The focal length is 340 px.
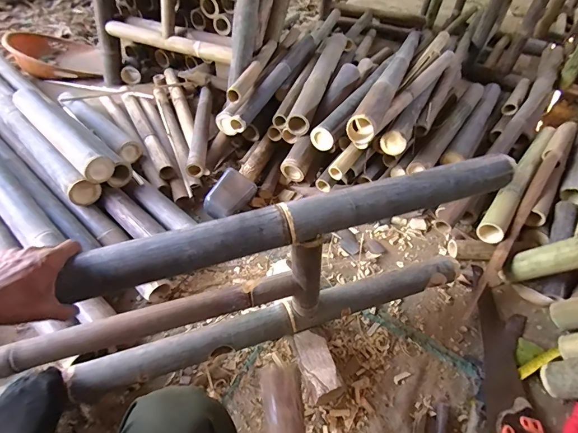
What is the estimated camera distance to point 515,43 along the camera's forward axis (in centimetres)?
157.6

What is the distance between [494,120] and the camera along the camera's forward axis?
4.424 ft

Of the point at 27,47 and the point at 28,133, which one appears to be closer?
the point at 28,133

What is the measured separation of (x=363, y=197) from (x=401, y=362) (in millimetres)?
439

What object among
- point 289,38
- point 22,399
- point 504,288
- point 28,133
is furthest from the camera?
point 289,38

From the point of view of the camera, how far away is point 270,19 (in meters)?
1.40

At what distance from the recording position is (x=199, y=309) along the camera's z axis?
614mm

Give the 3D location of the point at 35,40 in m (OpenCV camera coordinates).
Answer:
(-1.199, -0.833, 1.630)

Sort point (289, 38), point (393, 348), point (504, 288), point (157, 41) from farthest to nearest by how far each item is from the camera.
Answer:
point (289, 38) > point (157, 41) > point (504, 288) > point (393, 348)

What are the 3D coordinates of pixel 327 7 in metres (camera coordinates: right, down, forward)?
(0.215, -1.154, 1.901)

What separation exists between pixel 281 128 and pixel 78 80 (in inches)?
40.46

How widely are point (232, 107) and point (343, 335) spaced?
0.75 m

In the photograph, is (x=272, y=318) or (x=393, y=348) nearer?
(x=272, y=318)

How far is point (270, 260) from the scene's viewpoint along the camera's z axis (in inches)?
37.16

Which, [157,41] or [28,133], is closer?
[28,133]

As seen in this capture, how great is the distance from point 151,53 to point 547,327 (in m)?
1.79

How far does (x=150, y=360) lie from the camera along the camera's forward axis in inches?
25.70

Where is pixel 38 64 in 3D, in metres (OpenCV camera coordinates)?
(-1.079, -0.656, 1.486)

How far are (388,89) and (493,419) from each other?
78.6 cm

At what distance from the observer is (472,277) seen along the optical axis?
942mm

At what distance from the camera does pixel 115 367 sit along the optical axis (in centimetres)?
64.2

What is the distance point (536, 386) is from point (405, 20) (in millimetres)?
1982

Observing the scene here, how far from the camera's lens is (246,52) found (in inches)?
48.61
